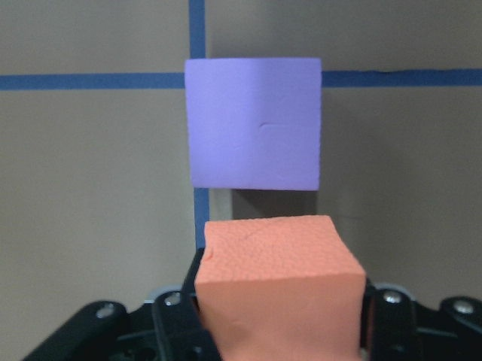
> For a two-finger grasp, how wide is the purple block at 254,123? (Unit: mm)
60 mm
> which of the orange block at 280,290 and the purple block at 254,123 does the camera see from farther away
the purple block
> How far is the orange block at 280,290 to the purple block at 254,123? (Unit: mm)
77 mm
